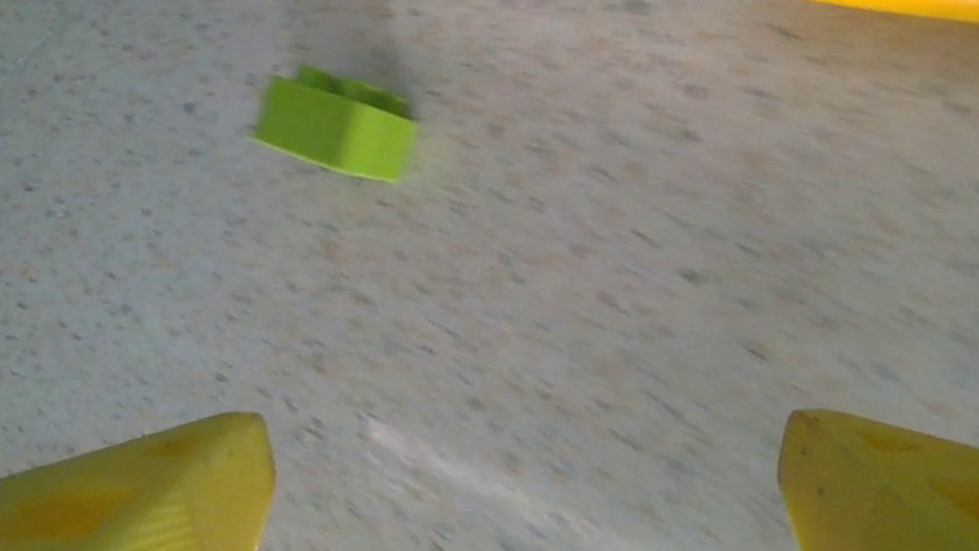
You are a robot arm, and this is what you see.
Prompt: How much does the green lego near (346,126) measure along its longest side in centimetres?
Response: 4.2 centimetres

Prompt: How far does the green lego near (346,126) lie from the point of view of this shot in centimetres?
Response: 17.5 centimetres

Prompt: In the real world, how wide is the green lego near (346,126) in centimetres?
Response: 2.3 centimetres

